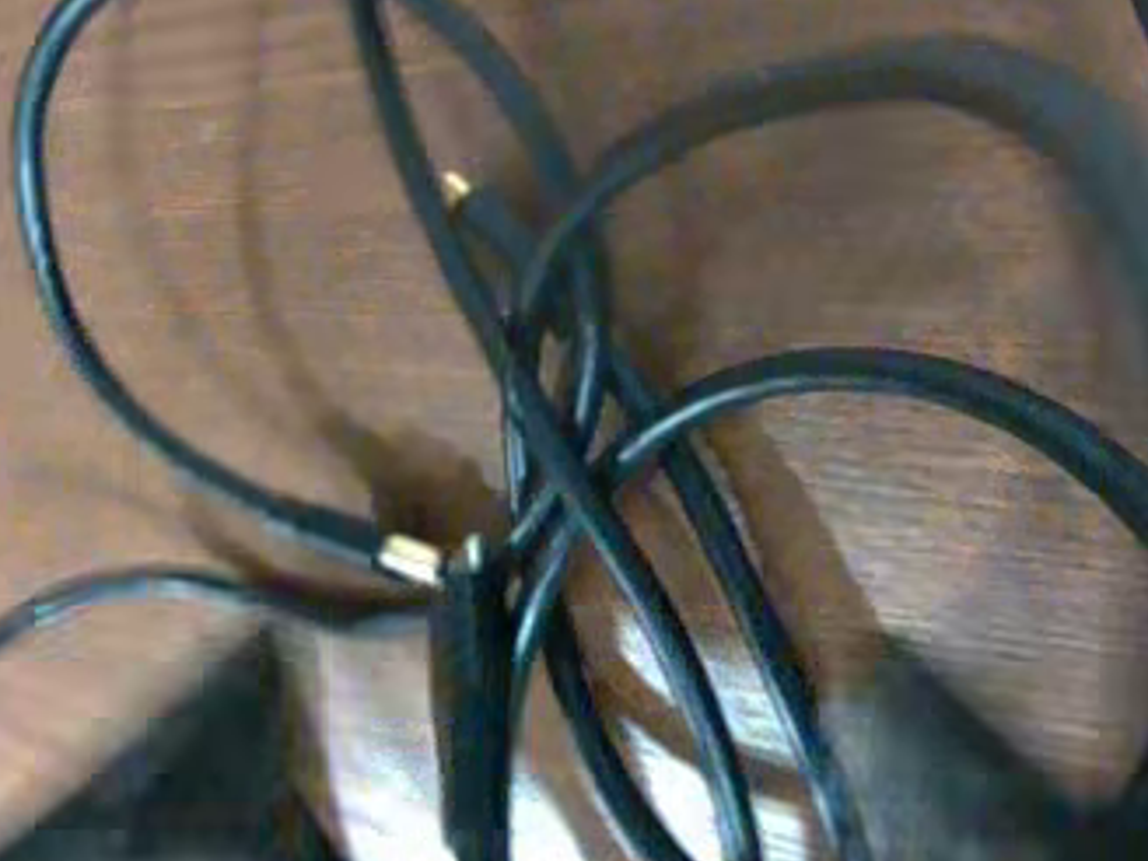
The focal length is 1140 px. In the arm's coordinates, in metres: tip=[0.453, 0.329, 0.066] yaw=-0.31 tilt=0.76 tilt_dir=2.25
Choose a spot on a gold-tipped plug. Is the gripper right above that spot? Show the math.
Gold-tipped plug: at (407, 554)
Spot straight below the gripper: (923, 525)
Error right in the image ≈ -0.097 m
Error up in the image ≈ -0.021 m
Image right, in the arm's axes = (cos(yaw), sin(yaw)) = (cos(-0.31), sin(-0.31)) = (0.952, -0.305)
Image up, in the arm's axes = (-sin(yaw), cos(yaw)) = (0.305, 0.952)
Move = error right * image right + error up * image up = -0.097 * (0.952, -0.305) + (-0.021) * (0.305, 0.952) = (-0.099, 0.010) m
Goal = tip + move = (0.453, 0.329) + (-0.099, 0.010) = (0.354, 0.339) m
Distance to move = sqrt((-0.099)^2 + 0.010^2) = 0.100 m
Lined up (within 0.02 m)? 0.100 >= 0.02, so no
